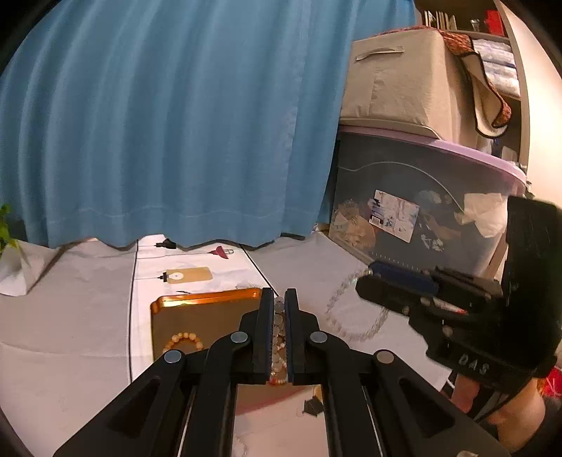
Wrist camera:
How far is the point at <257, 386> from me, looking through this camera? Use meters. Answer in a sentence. The camera sees the point at <257, 386> at a depth of 0.265 m.
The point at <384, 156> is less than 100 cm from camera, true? Yes.
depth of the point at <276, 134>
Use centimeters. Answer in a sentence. The point at <276, 134> appears at a camera distance of 52.3 cm.
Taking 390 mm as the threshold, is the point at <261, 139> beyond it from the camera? Yes.
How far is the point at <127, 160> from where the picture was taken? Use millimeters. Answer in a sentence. Measured from the camera, the point at <127, 160> is 422 mm away.
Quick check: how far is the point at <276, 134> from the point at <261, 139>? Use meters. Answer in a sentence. The 3D distance between the point at <276, 134> and the point at <261, 139> comes to 0.043 m.
